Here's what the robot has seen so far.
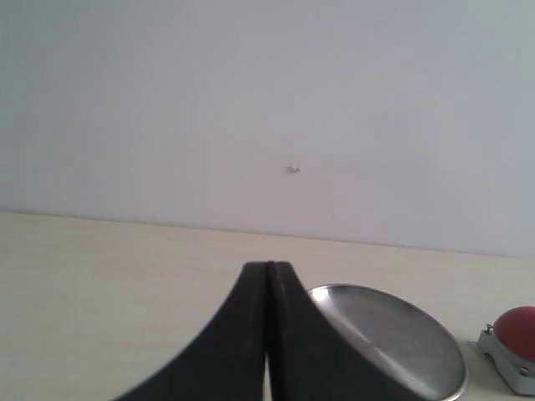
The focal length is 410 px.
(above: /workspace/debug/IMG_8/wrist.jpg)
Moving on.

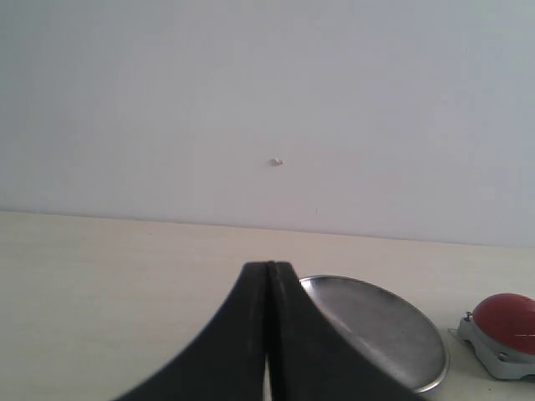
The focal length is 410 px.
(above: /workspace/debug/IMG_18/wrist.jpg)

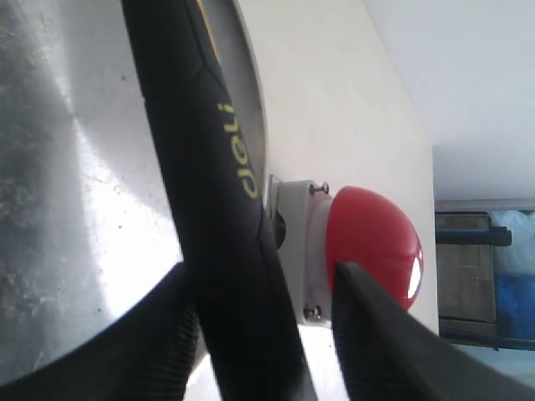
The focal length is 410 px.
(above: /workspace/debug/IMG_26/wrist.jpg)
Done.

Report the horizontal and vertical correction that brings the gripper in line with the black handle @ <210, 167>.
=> left 1.4 centimeters, up 4.4 centimeters
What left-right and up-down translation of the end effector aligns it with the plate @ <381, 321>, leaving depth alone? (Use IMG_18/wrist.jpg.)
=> right 14.2 centimeters, down 27.4 centimeters
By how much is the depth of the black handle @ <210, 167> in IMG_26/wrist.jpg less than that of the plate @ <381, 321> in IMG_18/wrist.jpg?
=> 43.0 centimeters
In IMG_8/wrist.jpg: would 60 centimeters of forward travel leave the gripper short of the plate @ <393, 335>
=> no
